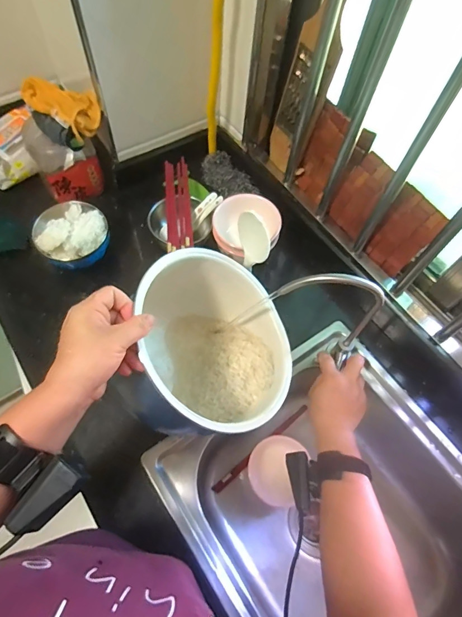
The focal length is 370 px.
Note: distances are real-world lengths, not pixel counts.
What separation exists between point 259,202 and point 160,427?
40.2 centimetres

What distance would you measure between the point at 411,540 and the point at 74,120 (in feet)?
3.06

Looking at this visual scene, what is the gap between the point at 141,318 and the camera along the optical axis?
1.256ft

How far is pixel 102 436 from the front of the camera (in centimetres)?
54.7

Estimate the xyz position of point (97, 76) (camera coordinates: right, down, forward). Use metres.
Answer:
(-0.212, -0.367, 0.592)

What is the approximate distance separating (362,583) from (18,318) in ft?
1.95

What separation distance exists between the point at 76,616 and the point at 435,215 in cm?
61.3

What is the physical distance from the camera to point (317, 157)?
0.68 m

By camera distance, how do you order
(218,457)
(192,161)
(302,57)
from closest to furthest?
(302,57), (218,457), (192,161)

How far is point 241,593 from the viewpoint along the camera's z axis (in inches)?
19.32

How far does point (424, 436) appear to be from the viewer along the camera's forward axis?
60.3 centimetres

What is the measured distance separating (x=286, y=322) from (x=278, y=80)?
48.3 cm

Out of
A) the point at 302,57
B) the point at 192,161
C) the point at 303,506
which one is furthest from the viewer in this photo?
the point at 192,161

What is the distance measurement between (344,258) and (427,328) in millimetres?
188

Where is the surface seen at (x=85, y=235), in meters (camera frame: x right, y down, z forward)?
(-0.242, -0.121, 0.623)

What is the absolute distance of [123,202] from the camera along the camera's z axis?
77.3 centimetres

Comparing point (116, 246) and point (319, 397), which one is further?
point (116, 246)

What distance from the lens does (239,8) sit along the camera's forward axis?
0.59 metres

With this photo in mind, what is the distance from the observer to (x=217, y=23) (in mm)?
590

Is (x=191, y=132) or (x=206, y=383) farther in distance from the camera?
(x=191, y=132)

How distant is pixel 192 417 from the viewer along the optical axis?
398mm

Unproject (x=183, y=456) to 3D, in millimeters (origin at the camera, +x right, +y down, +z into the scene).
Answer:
(-72, 225, 568)

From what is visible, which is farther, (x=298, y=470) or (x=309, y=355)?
(x=309, y=355)
